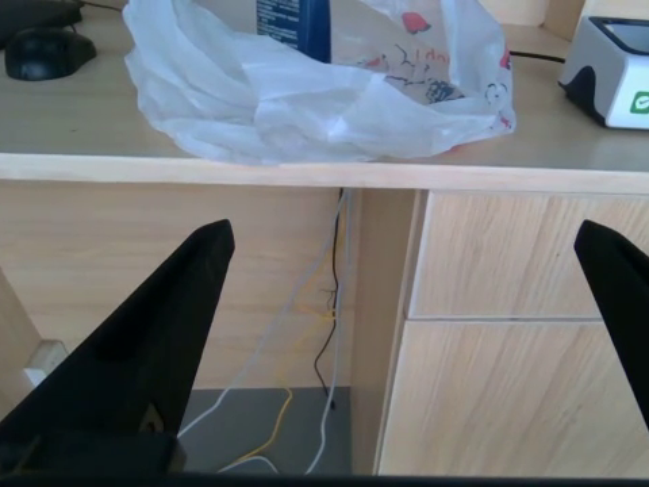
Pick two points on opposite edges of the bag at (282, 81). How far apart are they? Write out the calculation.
True span ~ 28.6 cm
Opposite edges: (133, 81), (511, 81)
Span in the image = 511 - 133 = 378 px
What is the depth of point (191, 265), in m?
0.10
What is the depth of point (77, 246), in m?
0.87
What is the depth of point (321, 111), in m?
0.21
